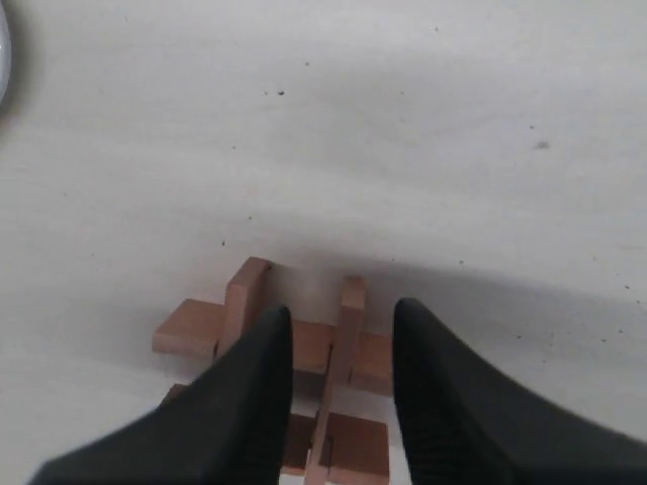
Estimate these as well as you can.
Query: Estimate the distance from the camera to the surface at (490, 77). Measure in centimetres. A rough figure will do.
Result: Roughly 14 cm.
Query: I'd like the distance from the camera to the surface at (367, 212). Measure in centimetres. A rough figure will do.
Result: Roughly 15 cm.
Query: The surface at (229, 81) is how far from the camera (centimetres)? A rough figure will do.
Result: Roughly 15 cm.
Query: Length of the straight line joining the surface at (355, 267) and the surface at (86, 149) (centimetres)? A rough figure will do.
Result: Roughly 9 cm.
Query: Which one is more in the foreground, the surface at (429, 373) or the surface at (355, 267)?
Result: The surface at (429, 373).
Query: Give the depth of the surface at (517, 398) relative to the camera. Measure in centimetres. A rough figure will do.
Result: Roughly 7 cm.
